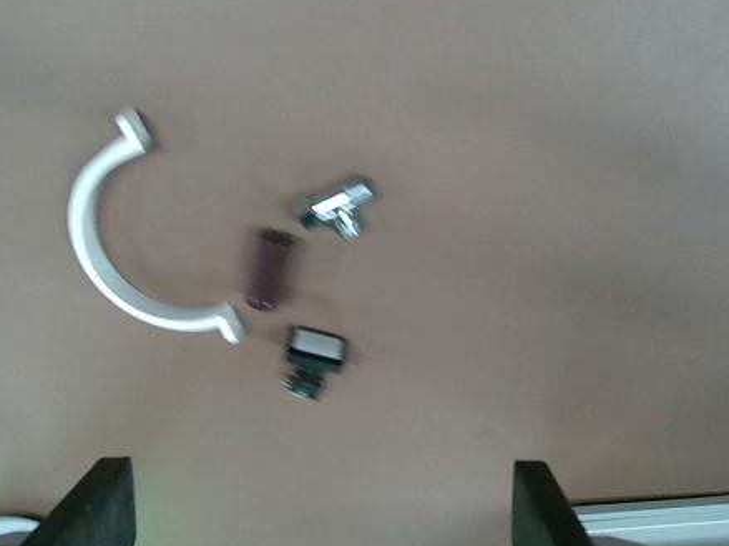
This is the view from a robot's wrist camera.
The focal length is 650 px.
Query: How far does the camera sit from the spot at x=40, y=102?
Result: Around 18.8 in.
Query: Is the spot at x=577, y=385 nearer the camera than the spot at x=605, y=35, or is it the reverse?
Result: The spot at x=605, y=35, it seems.
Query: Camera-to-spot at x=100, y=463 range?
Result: 6.0 in or so.
